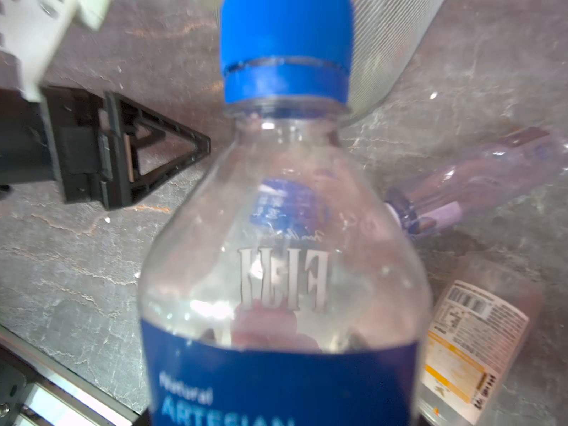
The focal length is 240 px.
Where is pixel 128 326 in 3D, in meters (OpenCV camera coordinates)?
(-0.174, 0.118, 0.265)

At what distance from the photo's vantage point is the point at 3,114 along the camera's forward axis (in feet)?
0.440

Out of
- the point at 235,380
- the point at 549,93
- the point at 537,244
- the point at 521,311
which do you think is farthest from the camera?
the point at 549,93

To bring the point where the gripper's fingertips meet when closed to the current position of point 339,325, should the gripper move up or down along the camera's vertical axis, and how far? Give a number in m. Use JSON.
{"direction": "up", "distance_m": 0.025}

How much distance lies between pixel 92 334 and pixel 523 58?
23.12 inches

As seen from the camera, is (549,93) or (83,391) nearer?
(83,391)

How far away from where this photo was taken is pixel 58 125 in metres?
0.134

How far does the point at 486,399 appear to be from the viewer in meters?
0.178

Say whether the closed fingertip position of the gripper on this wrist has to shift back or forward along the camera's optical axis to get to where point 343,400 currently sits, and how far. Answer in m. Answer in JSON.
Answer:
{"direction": "back", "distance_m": 0.045}

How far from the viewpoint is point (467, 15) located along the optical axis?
0.310m

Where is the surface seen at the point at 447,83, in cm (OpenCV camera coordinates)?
(19.8, -14.7, 29.3)

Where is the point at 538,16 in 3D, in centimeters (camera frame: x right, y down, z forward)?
(31.5, -22.8, 30.1)

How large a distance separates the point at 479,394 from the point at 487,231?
0.147 m

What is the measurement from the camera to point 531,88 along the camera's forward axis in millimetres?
282

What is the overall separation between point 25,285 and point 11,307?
2.7 centimetres

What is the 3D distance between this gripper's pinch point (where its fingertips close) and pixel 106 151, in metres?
0.141

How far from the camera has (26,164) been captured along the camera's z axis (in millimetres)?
144

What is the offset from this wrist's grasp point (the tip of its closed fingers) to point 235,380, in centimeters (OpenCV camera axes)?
(-0.6, -1.7, -4.7)

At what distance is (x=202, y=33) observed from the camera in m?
0.343

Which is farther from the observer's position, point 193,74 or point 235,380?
point 193,74

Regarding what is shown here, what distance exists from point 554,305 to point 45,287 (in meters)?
0.546

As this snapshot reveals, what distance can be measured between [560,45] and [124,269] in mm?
575

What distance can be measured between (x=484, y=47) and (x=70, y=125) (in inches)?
17.01

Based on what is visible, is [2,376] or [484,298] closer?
[484,298]

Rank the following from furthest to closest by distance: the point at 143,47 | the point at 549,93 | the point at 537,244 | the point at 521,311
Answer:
1. the point at 143,47
2. the point at 549,93
3. the point at 537,244
4. the point at 521,311

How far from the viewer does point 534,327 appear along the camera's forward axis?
23.4 centimetres

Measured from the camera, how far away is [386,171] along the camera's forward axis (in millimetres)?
276
